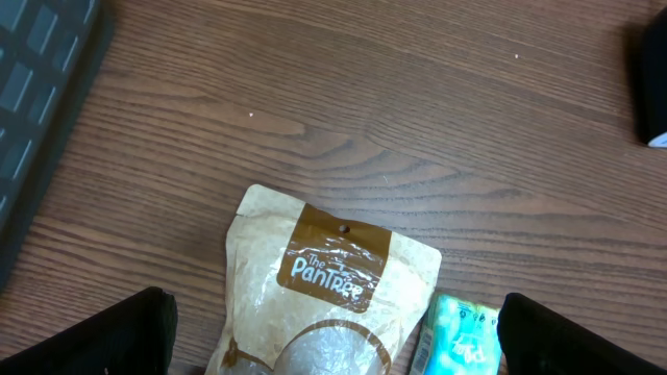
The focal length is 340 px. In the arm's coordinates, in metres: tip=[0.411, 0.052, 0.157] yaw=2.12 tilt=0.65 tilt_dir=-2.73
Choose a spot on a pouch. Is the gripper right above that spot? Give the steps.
Pouch: at (324, 259)
Where the gripper would land: (312, 275)
Offset right in the image ≈ 0.008 m
Offset up in the image ≈ 0.011 m
Image right, in the arm's axes = (cos(yaw), sin(yaw)) = (cos(2.12), sin(2.12)) = (-0.522, 0.853)
Image up, in the arm's axes = (-sin(yaw), cos(yaw)) = (-0.853, -0.522)
Move = offset right × image right + offset up × image up = 0.008 × (-0.522, 0.853) + 0.011 × (-0.853, -0.522) = (-0.014, 0.001) m
New position = tip + move = (0.411, 0.052) + (-0.014, 0.001) = (0.397, 0.053) m
Length of the move = √((-0.014)² + 0.001²) = 0.014 m
Lined up (within 0.02 m)? 0.014 < 0.02, so yes
